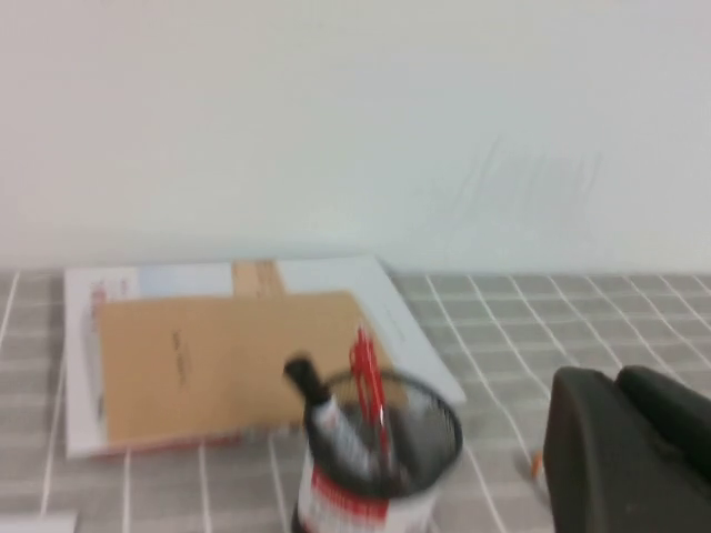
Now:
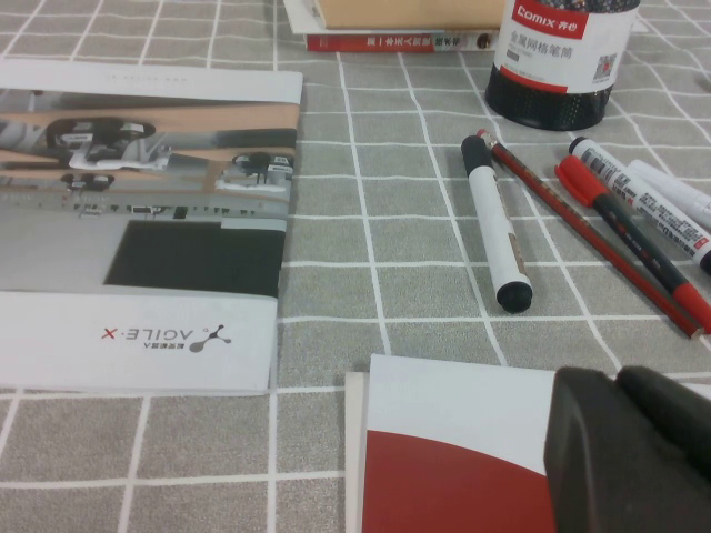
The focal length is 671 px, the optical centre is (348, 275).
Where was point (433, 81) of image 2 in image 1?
[236, 503]
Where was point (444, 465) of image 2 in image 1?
out of view
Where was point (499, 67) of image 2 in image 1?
[301, 519]
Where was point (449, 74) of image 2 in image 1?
[255, 483]
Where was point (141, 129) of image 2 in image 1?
out of view
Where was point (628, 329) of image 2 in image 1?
out of view
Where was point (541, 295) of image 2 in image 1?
out of view
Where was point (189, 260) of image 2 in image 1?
out of view
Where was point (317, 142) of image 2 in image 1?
out of view
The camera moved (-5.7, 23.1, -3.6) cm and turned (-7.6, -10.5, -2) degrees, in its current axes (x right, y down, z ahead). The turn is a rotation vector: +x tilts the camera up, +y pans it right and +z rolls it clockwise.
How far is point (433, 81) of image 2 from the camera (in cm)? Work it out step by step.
In image 1: (236, 503)
Lens distortion: small
With the camera's turn undone = (236, 503) rotated by (7.6, 10.5, 2) degrees = (356, 403)
Parallax in y = 403 - 81 = 322 px
Pixels from centre = 403 - 275 = 128 px
Depth = (focal length * move down - pixels from centre * move ahead) / parallax = (671 * 23.1 - 128 * (-3.6)) / 322 = (15500.1 - (-460.8)) / 322 = 15960.9 / 322 = 49.6 cm
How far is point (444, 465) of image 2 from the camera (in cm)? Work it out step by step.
In image 1: out of view, so can't triangulate
Estimated depth ~ 24.2 cm
